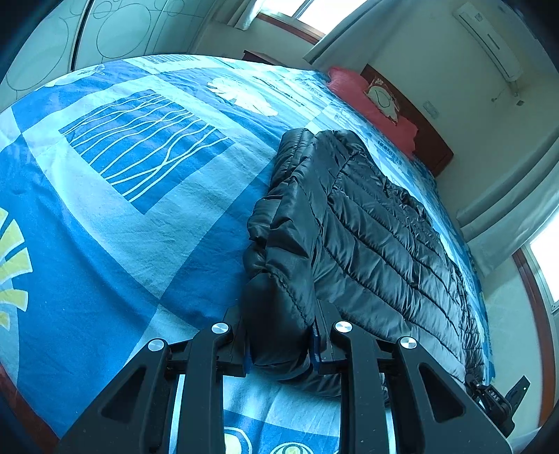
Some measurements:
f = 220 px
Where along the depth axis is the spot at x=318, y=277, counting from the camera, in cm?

I'd estimate 12.9 centimetres.

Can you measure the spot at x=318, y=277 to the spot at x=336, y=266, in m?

About 0.017 metres, straight-line.

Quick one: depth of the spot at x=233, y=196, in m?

0.173 metres, roughly.

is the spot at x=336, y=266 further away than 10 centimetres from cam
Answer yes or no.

yes

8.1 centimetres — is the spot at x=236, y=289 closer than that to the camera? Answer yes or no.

no

